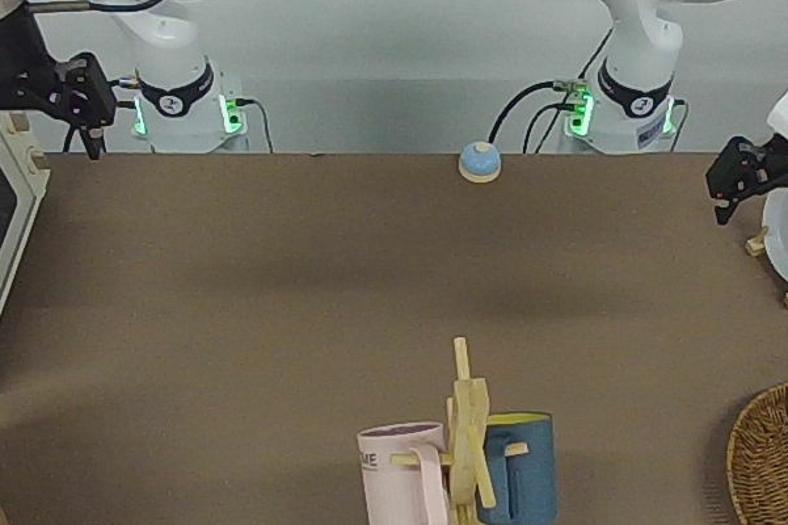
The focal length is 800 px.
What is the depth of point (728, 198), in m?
0.781
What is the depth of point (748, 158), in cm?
72.9
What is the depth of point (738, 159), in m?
0.733
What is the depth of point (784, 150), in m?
0.715
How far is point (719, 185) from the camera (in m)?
0.764
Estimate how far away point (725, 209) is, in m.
0.800
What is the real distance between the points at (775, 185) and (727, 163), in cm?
5.0
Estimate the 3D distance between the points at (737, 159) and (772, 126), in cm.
8.7
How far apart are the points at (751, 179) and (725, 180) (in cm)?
3.1
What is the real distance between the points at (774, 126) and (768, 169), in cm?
10.5
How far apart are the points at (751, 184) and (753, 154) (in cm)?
3.9
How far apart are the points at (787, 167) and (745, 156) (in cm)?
4.5
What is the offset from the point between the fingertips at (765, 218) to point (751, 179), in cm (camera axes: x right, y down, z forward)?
-3.8, -3.2, -5.8
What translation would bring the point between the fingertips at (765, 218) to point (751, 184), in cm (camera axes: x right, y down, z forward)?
-3.9, -2.6, -6.1
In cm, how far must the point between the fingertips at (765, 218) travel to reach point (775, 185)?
7.8
